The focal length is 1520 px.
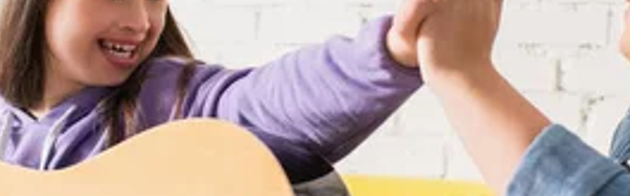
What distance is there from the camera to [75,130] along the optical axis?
1681 mm

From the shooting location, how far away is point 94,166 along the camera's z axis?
1.55 meters

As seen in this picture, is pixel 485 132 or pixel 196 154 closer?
pixel 485 132

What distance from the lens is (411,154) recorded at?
2.65 metres

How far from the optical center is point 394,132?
2.66 metres

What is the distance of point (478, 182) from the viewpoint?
2.47m

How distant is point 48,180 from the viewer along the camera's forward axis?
5.24ft

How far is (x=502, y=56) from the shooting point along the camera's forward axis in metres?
2.54

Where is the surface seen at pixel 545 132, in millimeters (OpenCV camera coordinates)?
(165, 25, 1090)

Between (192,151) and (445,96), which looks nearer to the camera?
(445,96)

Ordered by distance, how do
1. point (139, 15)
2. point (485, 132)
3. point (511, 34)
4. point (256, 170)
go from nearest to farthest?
point (485, 132) < point (256, 170) < point (139, 15) < point (511, 34)

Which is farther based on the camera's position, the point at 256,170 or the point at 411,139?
the point at 411,139

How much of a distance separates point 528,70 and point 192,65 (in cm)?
95

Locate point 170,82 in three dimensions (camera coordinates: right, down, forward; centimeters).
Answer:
(-16, -2, 167)

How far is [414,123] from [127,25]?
3.45 feet

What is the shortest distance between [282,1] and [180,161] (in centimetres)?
133

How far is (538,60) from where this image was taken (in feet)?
8.20

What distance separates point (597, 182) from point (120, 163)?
61cm

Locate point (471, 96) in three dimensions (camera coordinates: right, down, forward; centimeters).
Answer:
(12, 0, 115)

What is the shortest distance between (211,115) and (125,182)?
0.46 ft

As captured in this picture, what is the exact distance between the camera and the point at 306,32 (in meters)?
2.74

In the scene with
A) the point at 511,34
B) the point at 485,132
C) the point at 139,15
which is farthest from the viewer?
the point at 511,34

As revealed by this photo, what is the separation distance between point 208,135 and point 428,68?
319mm
